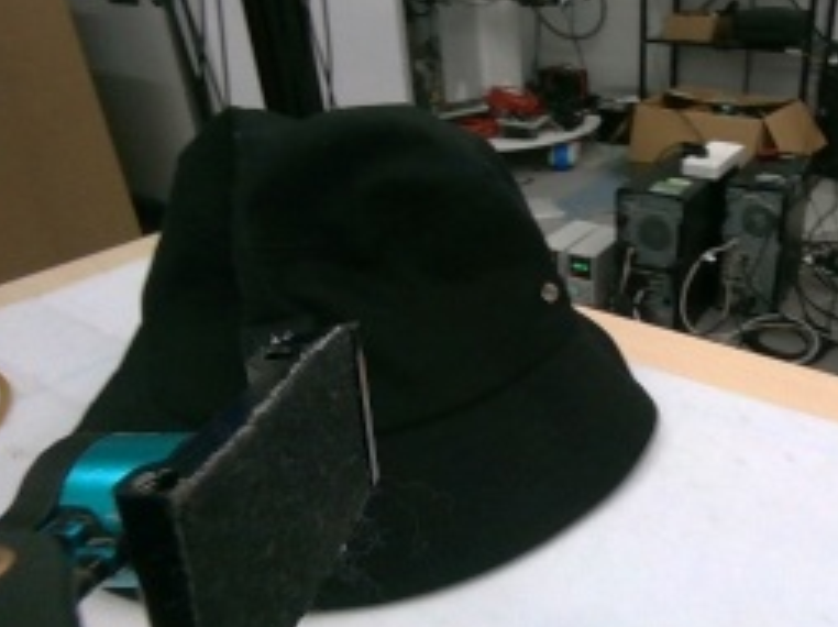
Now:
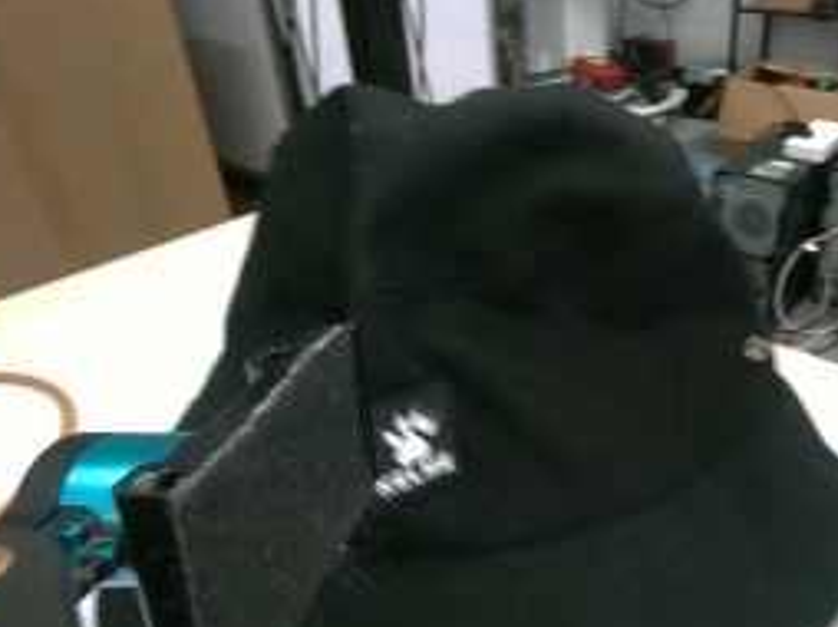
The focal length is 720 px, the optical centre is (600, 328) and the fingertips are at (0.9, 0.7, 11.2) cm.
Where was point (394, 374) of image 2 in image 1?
[270, 310]
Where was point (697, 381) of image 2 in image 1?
[504, 317]
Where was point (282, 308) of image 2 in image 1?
[184, 275]
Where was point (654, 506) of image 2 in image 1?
[473, 407]
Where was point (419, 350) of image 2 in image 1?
[289, 293]
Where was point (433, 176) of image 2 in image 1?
[295, 170]
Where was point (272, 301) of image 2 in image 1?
[177, 270]
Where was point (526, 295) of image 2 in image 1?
[372, 256]
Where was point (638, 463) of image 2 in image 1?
[460, 376]
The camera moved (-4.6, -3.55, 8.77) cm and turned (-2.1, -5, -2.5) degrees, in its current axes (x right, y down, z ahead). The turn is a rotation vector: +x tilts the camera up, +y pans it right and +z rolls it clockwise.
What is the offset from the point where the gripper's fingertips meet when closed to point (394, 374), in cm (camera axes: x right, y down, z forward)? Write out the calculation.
Same point in image 1: (270, 310)
Lens distortion: small
Corrected for the turn = (270, 310) rotated by (2.1, 5, 2.5) degrees = (344, 272)
Disparity in y = 272 − 374 = -102 px
Pixels from centre = 272 − 328 = -56 px
Depth = (focal length × move down − pixels from centre × move ahead) / disparity = (720 × (-3.55) − (-56) × 8.77) / (-102) = (-2556 − (-491.12)) / (-102) = -2064.88 / (-102) = 20.2 cm
Right of the camera = (x − centre x) × depth / focal length = (394 − 600) × 20.2 / 720 = -5.8 cm
Down from the camera = (y − centre y) × depth / focal length = (374 − 328) × 20.2 / 720 = 1.3 cm
Offset = (right, down, depth) − fingertips = (-5.8, 1.3, 20.2) − (0.9, 0.7, 11.2) = (-6.7, 0.6, 9.0) cm
Is that point where the fingertips would close? no
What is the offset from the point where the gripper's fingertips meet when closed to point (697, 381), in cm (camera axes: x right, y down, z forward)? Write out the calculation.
Same point in image 1: (504, 317)
Lens distortion: small
Corrected for the turn = (504, 317) rotated by (2.1, 5, 2.5) degrees = (568, 288)
Disparity in x = 568 − 697 = -129 px
Pixels from centre = 568 − 600 = -32 px
Depth = (focal length × move right − pixels from centre × move ahead) / disparity = (720 × (-4.6) − (-32) × 8.77) / (-129) = (-3312 − (-280.64)) / (-129) = -3031.36 / (-129) = 23.5 cm
Right of the camera = (x − centre x) × depth / focal length = (697 − 600) × 23.5 / 720 = 3.2 cm
Down from the camera = (y − centre y) × depth / focal length = (381 − 328) × 23.5 / 720 = 1.7 cm
Offset = (right, down, depth) − fingertips = (3.2, 1.7, 23.5) − (0.9, 0.7, 11.2) = (2.3, 1.0, 12.3) cm
Is that point where the fingertips would close? no
